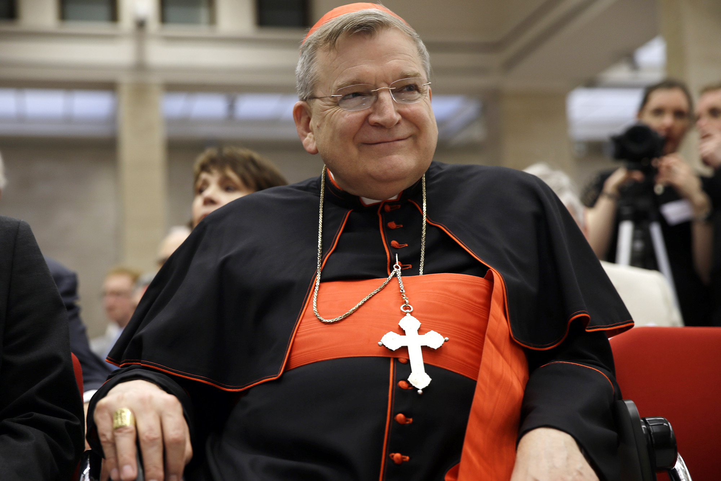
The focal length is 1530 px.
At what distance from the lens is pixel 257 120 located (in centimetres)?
3152

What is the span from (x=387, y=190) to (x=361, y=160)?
0.46 feet

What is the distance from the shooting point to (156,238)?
21.5m

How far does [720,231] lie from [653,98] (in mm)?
1038

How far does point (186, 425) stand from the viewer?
3.26m

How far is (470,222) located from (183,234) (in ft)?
16.6

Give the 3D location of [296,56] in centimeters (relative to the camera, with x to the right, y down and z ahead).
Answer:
(-98, -279, 2319)

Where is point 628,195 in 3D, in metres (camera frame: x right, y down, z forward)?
(1.18, -0.20, 6.71)

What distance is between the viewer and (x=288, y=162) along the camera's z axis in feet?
108

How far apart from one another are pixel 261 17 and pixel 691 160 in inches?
435

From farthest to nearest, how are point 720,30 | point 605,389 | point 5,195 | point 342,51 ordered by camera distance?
point 5,195
point 720,30
point 342,51
point 605,389

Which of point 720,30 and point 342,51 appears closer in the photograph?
point 342,51

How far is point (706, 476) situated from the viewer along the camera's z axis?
3.84m

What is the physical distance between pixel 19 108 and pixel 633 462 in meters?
26.4

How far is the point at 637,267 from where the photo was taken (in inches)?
263

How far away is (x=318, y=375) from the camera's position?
134 inches

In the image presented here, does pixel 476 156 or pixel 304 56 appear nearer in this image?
pixel 304 56

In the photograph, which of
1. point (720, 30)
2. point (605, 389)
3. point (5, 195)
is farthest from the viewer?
point (5, 195)

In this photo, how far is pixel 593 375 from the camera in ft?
10.7

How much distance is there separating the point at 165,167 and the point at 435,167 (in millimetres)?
27520

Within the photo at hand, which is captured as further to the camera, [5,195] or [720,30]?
[5,195]

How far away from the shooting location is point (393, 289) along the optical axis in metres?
3.57

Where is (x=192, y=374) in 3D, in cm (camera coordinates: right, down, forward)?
(-38, 31, 349)
